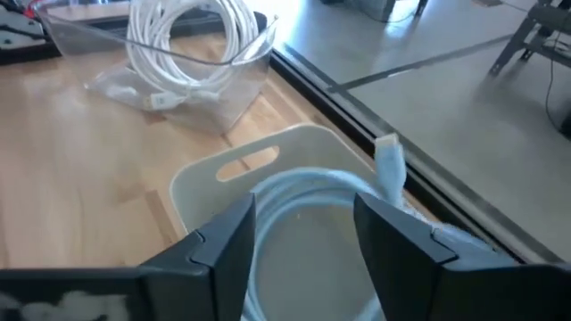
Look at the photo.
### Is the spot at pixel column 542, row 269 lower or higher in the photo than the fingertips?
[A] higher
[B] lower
B

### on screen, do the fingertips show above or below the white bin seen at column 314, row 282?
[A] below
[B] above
B

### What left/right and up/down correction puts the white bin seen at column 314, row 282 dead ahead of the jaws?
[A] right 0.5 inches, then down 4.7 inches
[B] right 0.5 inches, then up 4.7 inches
A

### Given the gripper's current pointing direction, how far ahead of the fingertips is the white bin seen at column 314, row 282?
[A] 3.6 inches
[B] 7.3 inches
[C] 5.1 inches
A

